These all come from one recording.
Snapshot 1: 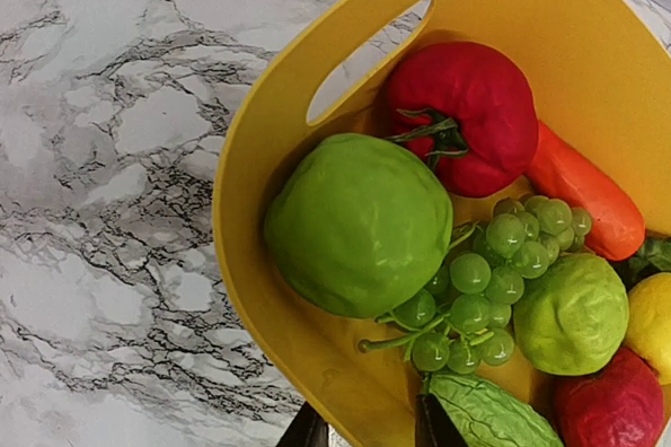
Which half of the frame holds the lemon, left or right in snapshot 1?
Right.
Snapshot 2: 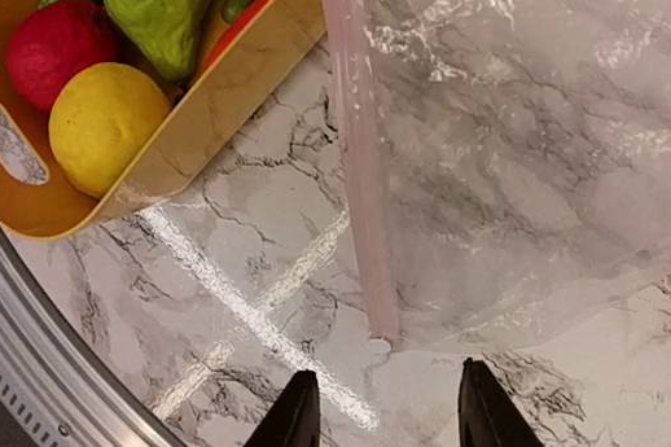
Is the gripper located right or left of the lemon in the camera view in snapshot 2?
Right.
